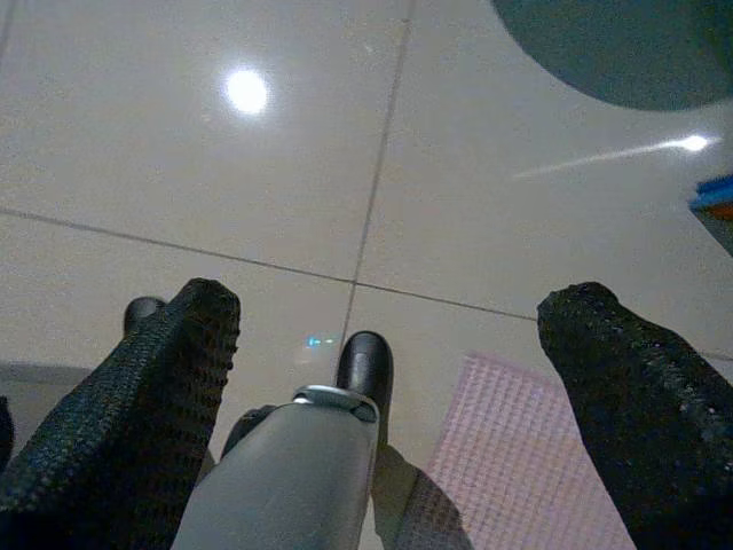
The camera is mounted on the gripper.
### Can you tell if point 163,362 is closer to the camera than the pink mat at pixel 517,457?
Yes.

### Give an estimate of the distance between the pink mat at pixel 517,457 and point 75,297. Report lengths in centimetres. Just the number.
63.8

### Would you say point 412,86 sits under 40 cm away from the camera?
No.

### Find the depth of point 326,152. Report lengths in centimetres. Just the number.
64.1

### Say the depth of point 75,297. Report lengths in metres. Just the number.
0.636

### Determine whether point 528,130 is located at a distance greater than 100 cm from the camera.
No.

